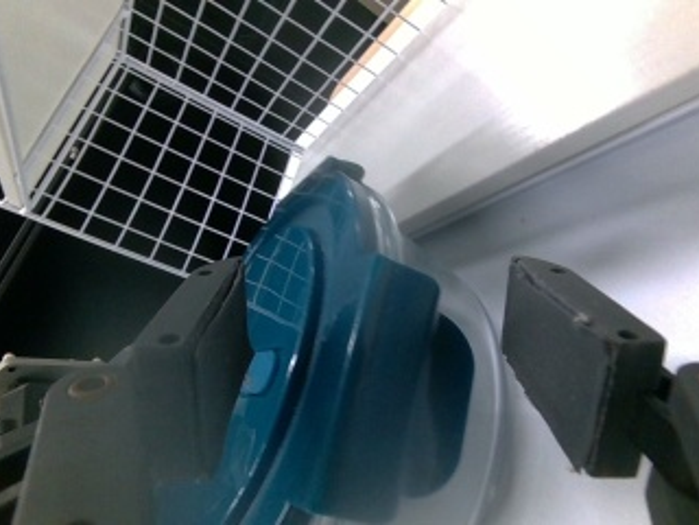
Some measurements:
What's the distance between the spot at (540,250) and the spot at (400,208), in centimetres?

7.7

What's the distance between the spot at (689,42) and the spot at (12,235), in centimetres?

141.7

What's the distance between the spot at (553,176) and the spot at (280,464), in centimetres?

12.7

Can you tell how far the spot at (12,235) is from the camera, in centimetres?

117.6

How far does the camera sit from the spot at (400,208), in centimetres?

21.7

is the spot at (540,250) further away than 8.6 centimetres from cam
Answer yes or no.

Yes

